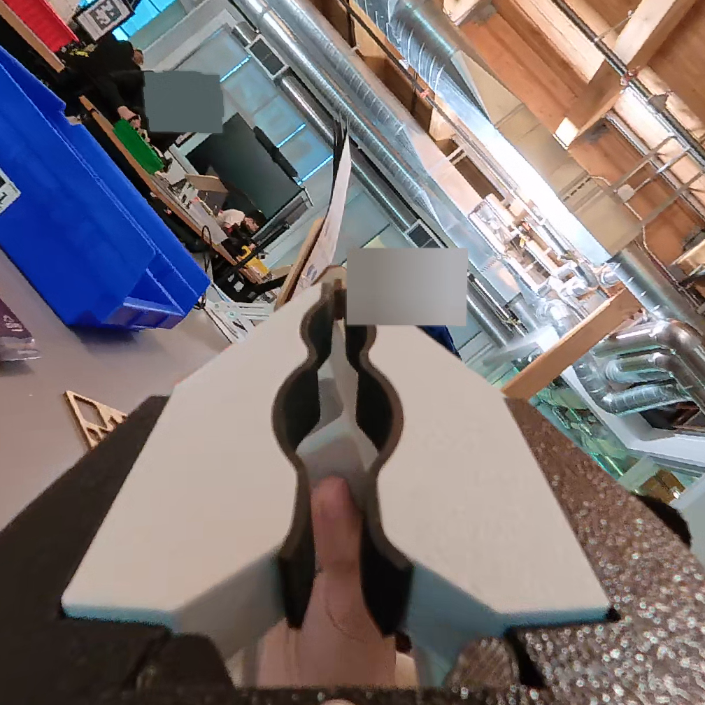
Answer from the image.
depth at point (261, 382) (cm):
9.9
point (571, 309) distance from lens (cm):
498.9
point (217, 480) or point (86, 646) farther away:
point (217, 480)
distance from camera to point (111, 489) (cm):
7.8
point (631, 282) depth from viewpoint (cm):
378.0
